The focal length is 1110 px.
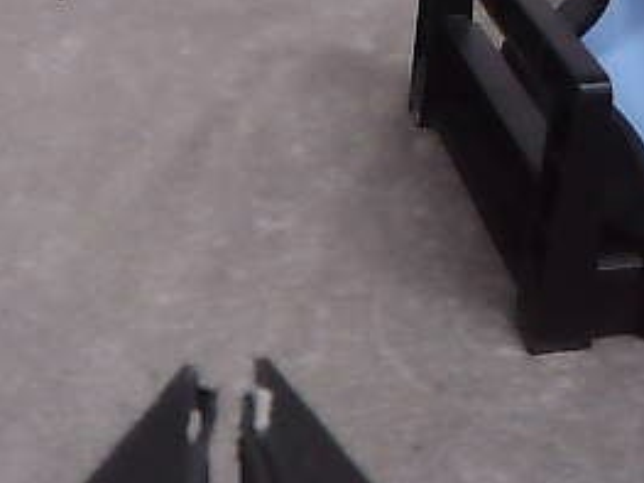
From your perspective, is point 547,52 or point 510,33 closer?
point 547,52

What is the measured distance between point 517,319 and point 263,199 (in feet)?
0.279

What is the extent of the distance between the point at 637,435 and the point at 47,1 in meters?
0.286

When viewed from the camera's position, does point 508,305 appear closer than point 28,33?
Yes

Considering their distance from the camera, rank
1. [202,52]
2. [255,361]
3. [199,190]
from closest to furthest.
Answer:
[255,361]
[199,190]
[202,52]

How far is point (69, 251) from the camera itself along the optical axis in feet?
1.045

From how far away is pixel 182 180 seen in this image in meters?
0.347

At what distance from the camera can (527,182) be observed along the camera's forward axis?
29.0 cm

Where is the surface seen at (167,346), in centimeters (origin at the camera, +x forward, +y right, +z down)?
(29.0, -4.0, 2.7)

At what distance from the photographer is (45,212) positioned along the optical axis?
0.332 meters

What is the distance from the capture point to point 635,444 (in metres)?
0.272

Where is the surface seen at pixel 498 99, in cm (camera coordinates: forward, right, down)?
(31.4, 4.9, -4.0)

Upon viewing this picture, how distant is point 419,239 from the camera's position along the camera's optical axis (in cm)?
32.9

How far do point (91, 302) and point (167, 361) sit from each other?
31 millimetres

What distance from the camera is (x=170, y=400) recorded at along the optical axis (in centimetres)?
11.5

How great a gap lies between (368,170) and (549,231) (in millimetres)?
92

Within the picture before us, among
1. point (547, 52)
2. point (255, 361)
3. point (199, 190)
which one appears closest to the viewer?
point (547, 52)

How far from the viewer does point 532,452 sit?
0.269m

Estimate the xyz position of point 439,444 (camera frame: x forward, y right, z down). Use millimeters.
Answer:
(269, 27, 47)

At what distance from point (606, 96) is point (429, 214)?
95 millimetres

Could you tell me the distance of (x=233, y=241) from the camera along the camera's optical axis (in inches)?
12.78

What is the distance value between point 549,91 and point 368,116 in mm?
121

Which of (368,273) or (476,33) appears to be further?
(476,33)
